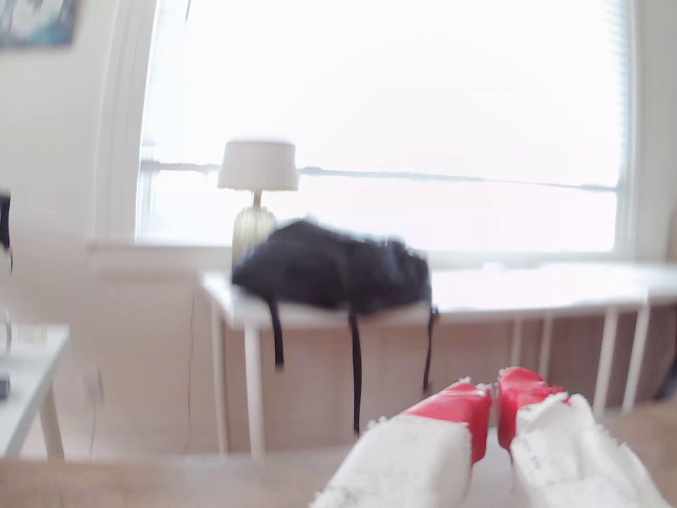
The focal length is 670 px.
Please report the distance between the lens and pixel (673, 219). The depth is 2.349 m.
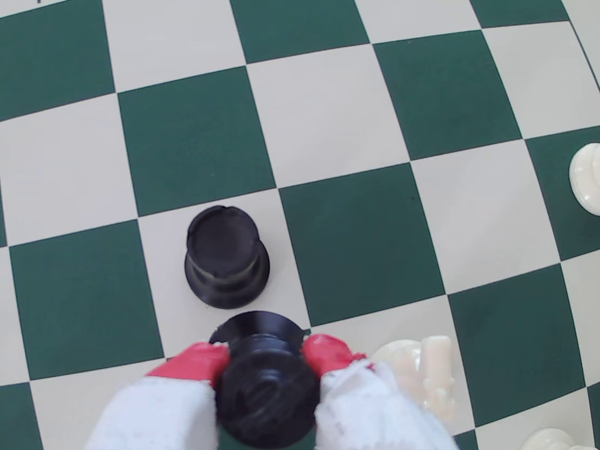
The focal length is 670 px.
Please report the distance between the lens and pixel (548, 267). The depth is 0.177 m.
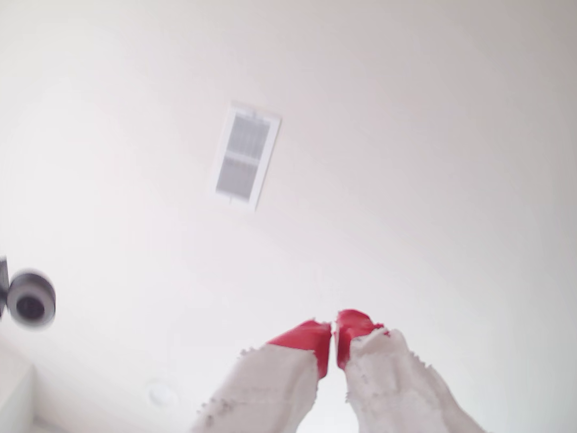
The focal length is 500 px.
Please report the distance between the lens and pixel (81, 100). The depth is 0.746 m.
